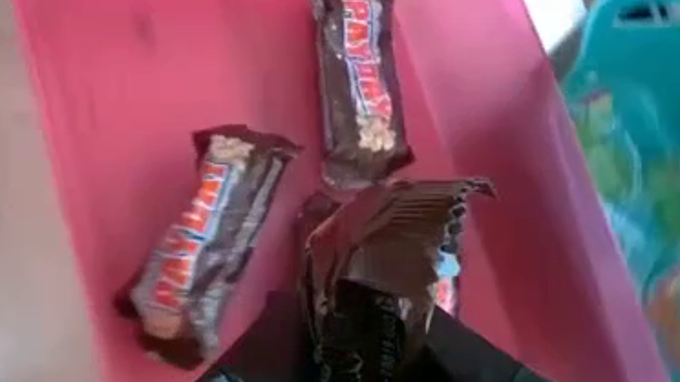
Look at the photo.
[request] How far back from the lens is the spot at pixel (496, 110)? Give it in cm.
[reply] 26.3 cm
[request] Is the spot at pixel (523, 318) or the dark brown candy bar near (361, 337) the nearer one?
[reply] The dark brown candy bar near (361, 337)
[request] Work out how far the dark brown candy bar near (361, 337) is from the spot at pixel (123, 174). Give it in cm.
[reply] 17.3 cm
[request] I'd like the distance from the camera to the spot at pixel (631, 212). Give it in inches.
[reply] 12.4 in
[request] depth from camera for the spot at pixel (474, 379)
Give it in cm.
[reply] 7.3 cm
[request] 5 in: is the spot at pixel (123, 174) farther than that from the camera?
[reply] Yes
